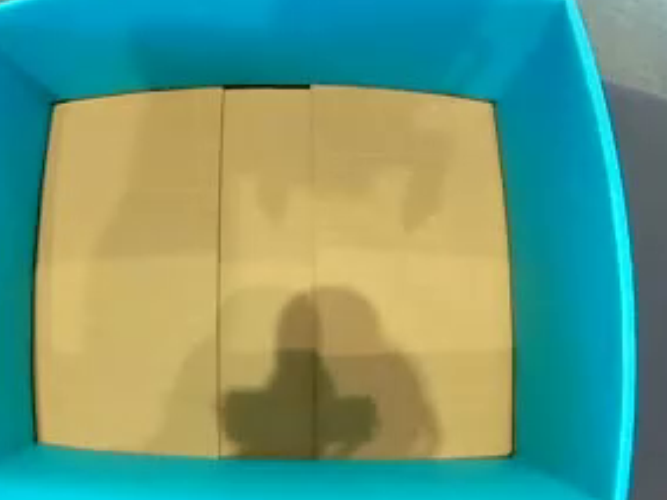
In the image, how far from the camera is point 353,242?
349mm

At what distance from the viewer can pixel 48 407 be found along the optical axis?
12.13 inches

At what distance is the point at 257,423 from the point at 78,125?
26.9 cm

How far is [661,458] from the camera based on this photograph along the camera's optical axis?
13.46 inches

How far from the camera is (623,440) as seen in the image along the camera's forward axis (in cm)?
20.3

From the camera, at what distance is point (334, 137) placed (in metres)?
0.363

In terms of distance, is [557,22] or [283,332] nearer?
[557,22]

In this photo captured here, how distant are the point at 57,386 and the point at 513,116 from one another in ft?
1.276

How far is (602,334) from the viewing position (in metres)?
0.232

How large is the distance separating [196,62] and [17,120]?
0.446 feet

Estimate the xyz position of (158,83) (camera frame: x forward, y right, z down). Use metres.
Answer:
(0.352, -0.130, -0.133)

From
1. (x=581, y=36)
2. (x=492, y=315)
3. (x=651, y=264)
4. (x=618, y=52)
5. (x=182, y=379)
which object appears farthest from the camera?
(x=618, y=52)

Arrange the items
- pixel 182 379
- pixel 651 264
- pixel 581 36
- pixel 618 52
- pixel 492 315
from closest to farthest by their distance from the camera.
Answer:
pixel 581 36 < pixel 182 379 < pixel 492 315 < pixel 651 264 < pixel 618 52

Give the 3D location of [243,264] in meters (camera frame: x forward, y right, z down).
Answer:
(0.340, -0.062, 0.009)

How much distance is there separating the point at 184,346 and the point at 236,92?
19.4 centimetres

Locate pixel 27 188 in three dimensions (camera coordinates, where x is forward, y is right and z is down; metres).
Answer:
(0.318, -0.224, -0.056)

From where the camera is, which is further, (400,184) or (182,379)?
(400,184)

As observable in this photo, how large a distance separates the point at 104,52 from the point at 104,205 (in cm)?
11.4

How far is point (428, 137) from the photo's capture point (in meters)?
0.369

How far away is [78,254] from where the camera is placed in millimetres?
332

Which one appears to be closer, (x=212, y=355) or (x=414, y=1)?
(x=414, y=1)

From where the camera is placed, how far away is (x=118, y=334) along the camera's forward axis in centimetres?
32.3

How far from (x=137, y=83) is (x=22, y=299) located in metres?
0.183
